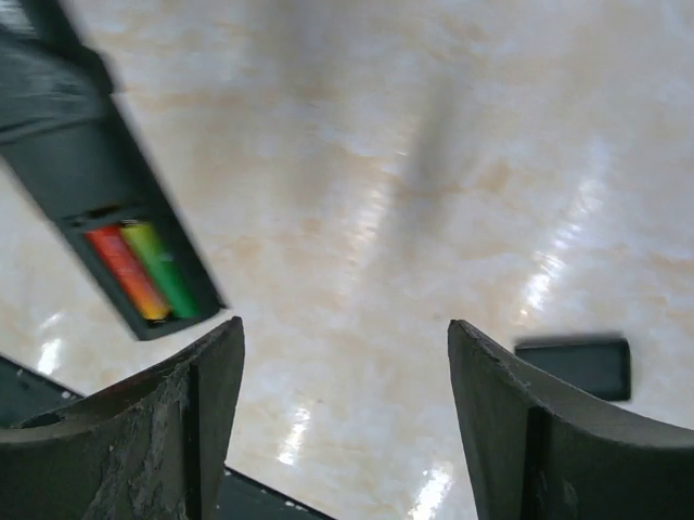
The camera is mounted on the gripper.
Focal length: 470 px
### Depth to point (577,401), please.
8.4 centimeters

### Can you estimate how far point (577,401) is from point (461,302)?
20.0 centimeters

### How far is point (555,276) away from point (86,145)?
23.6 centimeters

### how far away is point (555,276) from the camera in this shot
26.4 centimeters

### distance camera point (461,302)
28.2 centimeters

